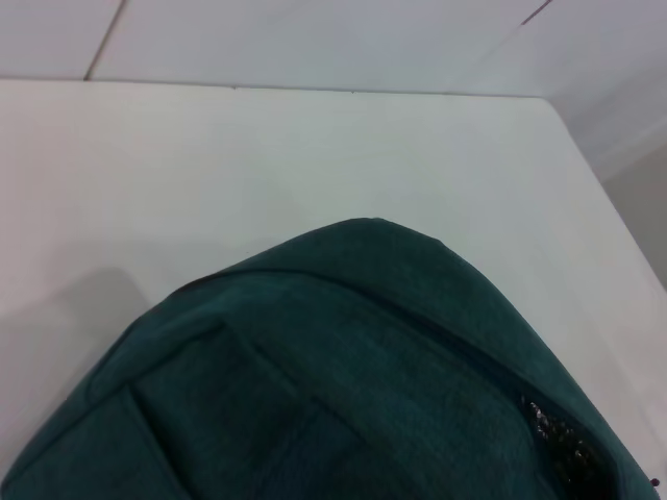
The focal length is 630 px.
Please compute the straight-line distance between the spot at <482, 179> and the spot at <320, 195>. Measure in inches. Round it. About 9 inches
How far away does the spot at <320, 195> sit from the point where this was shot? Measure in inches. Round it. About 19 inches
I'd like the distance from the camera to the spot at <661, 232>. Measure in inches. Round it. About 63 inches
For this image, determine the depth of the spot at <107, 106>. Measure in inches. Round it. About 16 inches
Given the spot at <71, 208> and the spot at <662, 157>, return the one farther from the camera. The spot at <662, 157>
depth from camera for the spot at <615, 361>
Measure in inches. Round it. About 25 inches
What's the distance between the spot at <107, 106> and the spot at <71, 208>? Measure in inches. Round it. About 3 inches
What's the depth of the spot at <482, 179> in this frame? Measure in inches. Round it. About 25 inches
